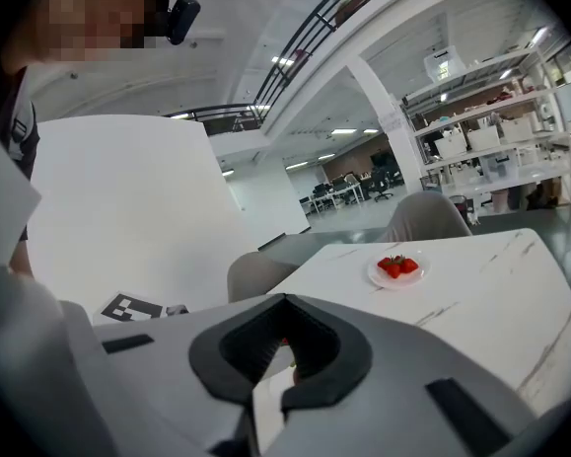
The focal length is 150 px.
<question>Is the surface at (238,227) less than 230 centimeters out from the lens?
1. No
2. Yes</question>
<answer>2. Yes</answer>
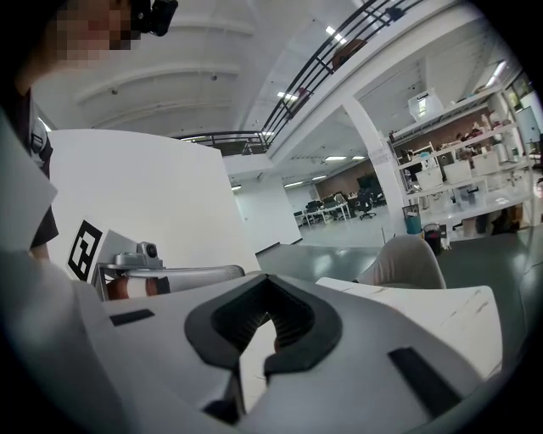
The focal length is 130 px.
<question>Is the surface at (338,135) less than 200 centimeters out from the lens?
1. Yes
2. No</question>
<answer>2. No</answer>
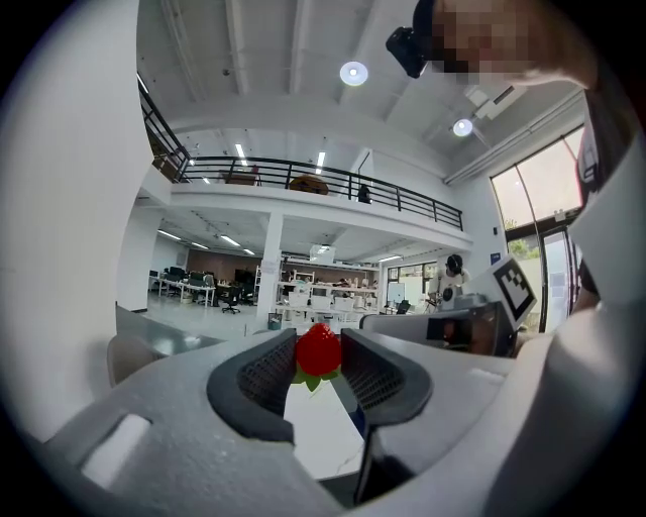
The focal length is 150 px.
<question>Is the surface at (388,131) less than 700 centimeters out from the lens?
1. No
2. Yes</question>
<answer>2. Yes</answer>
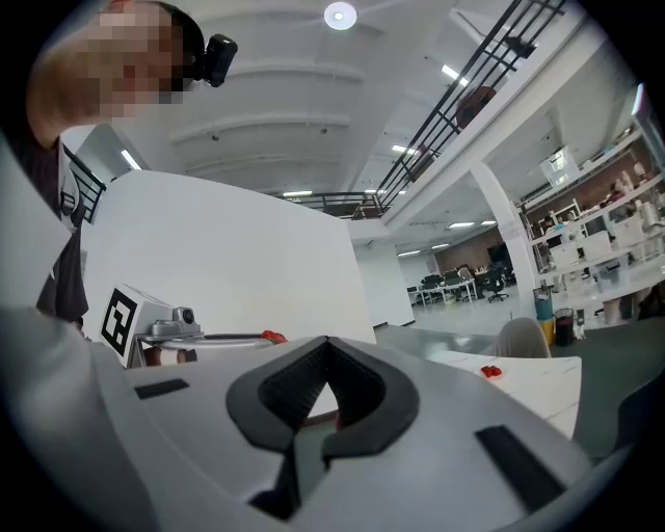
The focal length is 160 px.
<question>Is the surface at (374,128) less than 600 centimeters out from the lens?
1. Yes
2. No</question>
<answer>1. Yes</answer>
